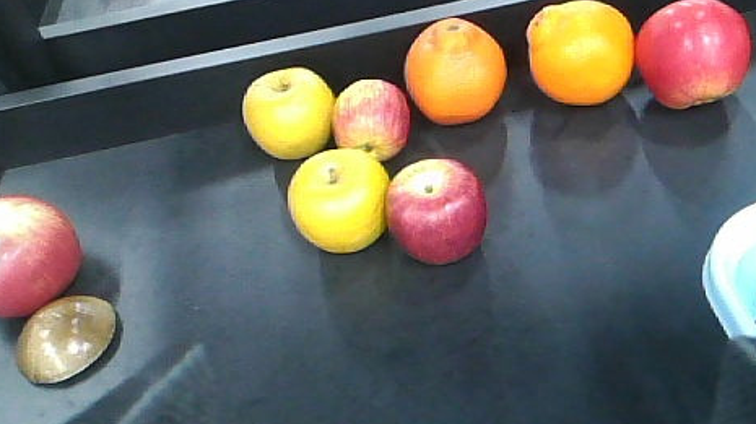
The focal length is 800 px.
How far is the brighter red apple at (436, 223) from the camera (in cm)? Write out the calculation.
Actual size ≈ 7.8 cm
Endpoints: (436, 160), (436, 263)
Apparent size = 263 - 160 = 103 px
Depth = focal length * actual size / apparent size = 800 * 7.8 / 103 = 60.6 cm
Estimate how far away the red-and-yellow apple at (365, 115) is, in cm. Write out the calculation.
Actual size ≈ 6.5 cm
Endpoints: (334, 108), (408, 126)
Apparent size = sqrt((408 - 334)^2 + (126 - 108)^2) = 76 px
Depth = focal length * actual size / apparent size = 800 * 6.5 / 76 = 68.4 cm
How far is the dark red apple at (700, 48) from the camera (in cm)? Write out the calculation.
Actual size ≈ 9.3 cm
Endpoints: (636, 64), (750, 37)
Apparent size = sqrt((750 - 636)^2 + (64 - 37)^2) = 117 px
Depth = focal length * actual size / apparent size = 800 * 9.3 / 117 = 63.6 cm
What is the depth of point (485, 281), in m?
0.607
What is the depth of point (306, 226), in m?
0.613
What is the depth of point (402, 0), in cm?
83.7
